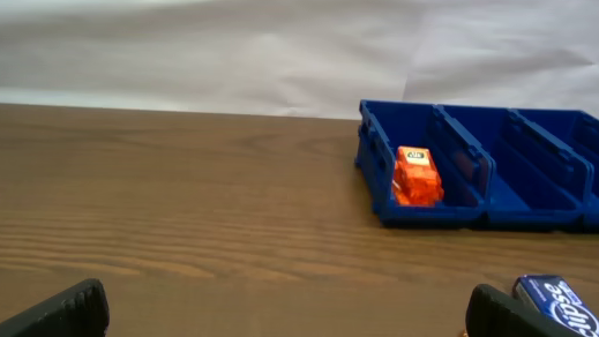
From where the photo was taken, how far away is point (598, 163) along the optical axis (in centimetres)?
46.8

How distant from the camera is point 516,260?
1.230 feet

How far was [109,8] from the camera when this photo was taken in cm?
53.8

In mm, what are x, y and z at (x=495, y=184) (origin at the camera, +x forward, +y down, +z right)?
(484, 20, 247)

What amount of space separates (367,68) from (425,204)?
278 mm

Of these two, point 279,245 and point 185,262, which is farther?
point 279,245

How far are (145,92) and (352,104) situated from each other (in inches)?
13.56

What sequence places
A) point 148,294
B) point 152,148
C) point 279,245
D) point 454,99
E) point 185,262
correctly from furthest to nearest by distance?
point 454,99 > point 152,148 > point 279,245 > point 185,262 > point 148,294

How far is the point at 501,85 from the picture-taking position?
0.627 m

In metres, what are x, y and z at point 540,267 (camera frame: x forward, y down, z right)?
(0.368, 0.094, 0.230)

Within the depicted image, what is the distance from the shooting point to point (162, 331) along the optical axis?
275 mm

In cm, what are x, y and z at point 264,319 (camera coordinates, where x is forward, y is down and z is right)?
(29.4, 11.9, -2.8)

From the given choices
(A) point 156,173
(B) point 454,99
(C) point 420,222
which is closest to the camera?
(C) point 420,222

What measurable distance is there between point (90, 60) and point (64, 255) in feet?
1.213

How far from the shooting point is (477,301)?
0.090m

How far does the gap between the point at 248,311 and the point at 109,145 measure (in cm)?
33.9

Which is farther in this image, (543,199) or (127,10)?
(127,10)

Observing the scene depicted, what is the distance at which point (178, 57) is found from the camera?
57.9cm

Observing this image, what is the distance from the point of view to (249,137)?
561 millimetres

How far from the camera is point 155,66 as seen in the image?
0.584 meters

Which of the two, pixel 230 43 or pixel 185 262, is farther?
pixel 230 43

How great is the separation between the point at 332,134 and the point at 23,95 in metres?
0.518

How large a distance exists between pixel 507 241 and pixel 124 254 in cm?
38.4
